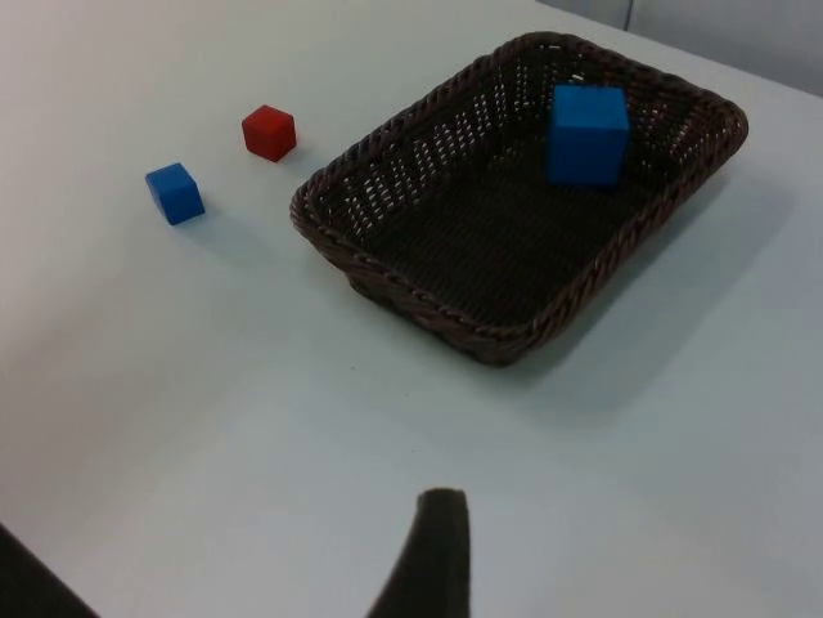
### Would pulling the block @ (270, 134) toward the cube @ (587, 140) mean dragging it to the left in the image?
no

### A list of the two items meant to run from left to right was accidentally written right to left. Which item heads that mistaken list, the block @ (270, 134) or the cube @ (587, 140)?
the cube

